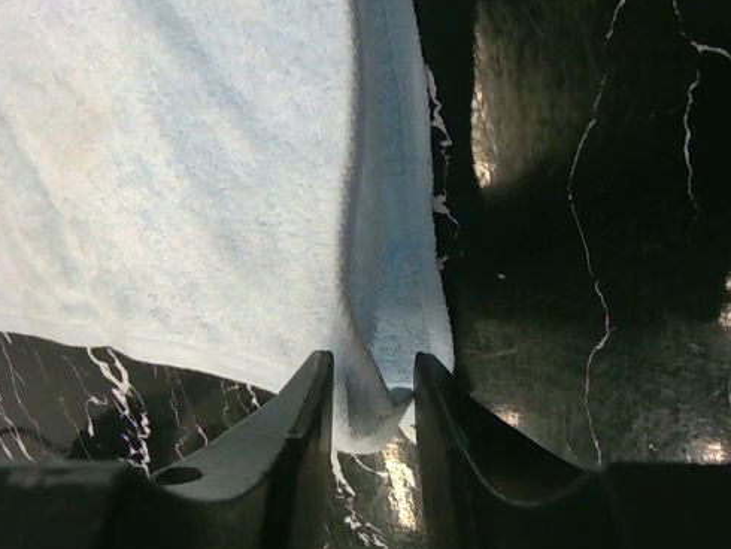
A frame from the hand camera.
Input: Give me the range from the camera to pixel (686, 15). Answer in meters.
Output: 0.103 meters
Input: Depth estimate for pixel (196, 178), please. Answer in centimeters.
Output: 17.9 centimeters
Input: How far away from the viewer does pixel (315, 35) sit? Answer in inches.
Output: 5.4 inches
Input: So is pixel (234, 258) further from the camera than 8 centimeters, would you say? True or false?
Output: True
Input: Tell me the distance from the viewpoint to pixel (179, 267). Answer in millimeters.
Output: 203 millimeters
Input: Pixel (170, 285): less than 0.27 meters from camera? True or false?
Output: True
